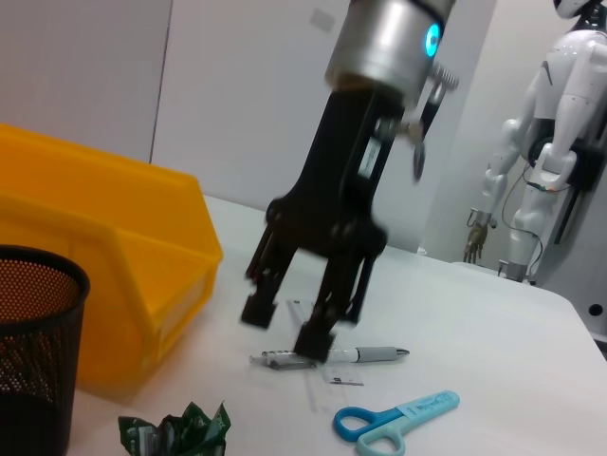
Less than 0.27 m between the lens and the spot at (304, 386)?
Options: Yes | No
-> No
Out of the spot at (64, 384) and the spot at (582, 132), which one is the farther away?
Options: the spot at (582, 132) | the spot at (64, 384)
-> the spot at (582, 132)
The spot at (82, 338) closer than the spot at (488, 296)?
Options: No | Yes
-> Yes
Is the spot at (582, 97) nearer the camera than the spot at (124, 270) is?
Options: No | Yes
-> No
